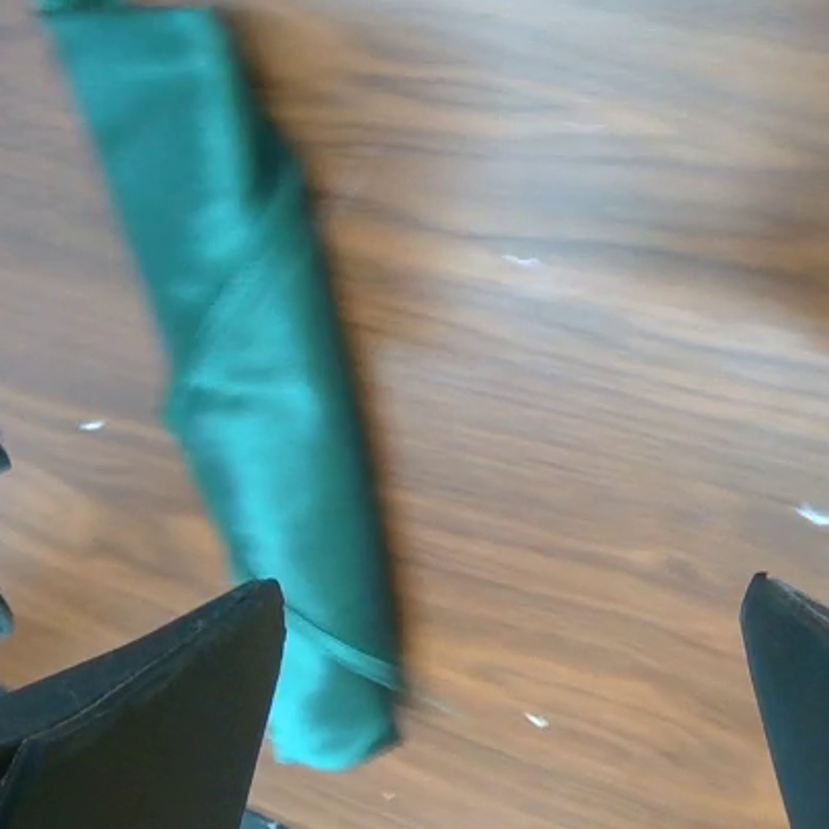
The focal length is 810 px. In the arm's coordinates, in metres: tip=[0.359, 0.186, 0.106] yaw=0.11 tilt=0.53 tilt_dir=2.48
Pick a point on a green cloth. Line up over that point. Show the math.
Green cloth: pixel (207, 189)
Where the gripper would land: (641, 411)
Offset right in the picture ≈ -0.118 m
Offset up in the picture ≈ 0.055 m
Picture right, in the arm's axes = (cos(yaw), sin(yaw)) = (cos(0.11), sin(0.11)) = (0.994, 0.110)
Picture up, in the arm's axes = (-sin(yaw), cos(yaw)) = (-0.110, 0.994)
Move = offset right × picture right + offset up × picture up = -0.118 × (0.994, 0.110) + 0.055 × (-0.110, 0.994) = (-0.123, 0.042) m
Goal = tip + move = (0.359, 0.186) + (-0.123, 0.042) = (0.236, 0.228) m
Distance to move = √((-0.123)² + 0.042²) = 0.130 m
Lined up already (within 0.02 m)? 0.130 ≥ 0.02, so no
